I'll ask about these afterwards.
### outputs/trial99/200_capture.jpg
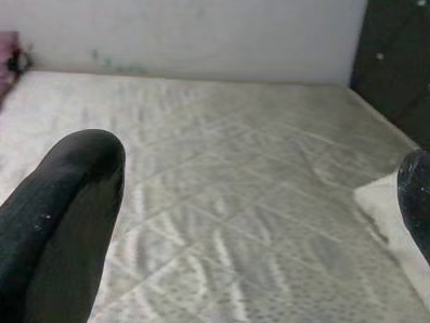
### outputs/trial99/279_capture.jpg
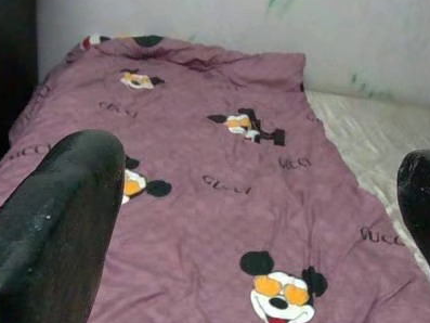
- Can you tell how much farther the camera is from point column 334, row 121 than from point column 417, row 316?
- Around 59.4 cm.
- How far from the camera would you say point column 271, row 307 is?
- Around 60.3 cm.
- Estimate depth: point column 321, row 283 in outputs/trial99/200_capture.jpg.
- Around 69.9 cm.
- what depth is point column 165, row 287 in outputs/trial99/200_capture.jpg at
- Around 65.9 cm.
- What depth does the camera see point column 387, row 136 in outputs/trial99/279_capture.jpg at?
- Around 119.5 cm.
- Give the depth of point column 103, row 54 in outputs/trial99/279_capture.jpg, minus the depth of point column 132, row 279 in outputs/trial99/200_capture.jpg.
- 56.6 cm.
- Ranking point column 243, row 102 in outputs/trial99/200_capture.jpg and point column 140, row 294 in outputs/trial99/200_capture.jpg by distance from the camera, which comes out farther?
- Point column 243, row 102 in outputs/trial99/200_capture.jpg.
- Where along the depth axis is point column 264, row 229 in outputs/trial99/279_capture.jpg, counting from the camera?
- Around 74.1 cm.
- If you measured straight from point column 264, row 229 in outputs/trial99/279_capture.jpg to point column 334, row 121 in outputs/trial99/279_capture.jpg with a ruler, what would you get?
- Around 57.9 cm.
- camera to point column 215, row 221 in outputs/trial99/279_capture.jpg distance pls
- Around 73.7 cm.
